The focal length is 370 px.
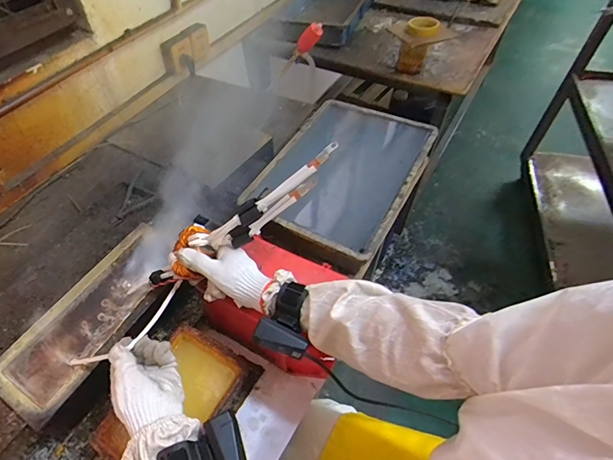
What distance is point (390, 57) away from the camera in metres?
1.452

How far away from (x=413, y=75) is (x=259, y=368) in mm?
1158

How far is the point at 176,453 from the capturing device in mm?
360

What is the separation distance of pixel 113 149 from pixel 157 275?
620mm

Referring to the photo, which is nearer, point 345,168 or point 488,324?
point 488,324

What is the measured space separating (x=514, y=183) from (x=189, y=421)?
2.309m

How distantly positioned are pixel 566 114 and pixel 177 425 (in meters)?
2.205

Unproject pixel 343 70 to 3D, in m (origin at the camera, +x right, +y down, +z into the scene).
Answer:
(0.133, -0.600, 1.421)

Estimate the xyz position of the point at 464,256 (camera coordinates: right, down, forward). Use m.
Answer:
(0.738, 0.127, 1.865)

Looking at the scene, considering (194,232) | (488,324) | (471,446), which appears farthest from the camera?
(194,232)

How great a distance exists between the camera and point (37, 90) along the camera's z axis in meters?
0.827

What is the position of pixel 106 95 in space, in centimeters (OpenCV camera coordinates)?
(-57.1, -38.2, 99.7)

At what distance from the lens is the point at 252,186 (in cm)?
77.9

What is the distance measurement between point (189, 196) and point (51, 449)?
0.447m

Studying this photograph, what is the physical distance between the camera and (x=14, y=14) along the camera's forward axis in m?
0.728

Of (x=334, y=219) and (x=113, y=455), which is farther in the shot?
(x=334, y=219)

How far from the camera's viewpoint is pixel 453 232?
2002mm

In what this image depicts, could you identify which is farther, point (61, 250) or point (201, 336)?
point (61, 250)

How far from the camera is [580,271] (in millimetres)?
1639

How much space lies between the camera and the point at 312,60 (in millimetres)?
1385

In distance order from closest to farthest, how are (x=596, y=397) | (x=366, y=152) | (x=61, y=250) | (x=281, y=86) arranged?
(x=596, y=397), (x=61, y=250), (x=366, y=152), (x=281, y=86)

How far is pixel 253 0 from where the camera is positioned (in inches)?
55.26

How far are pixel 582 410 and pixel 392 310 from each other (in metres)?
0.184
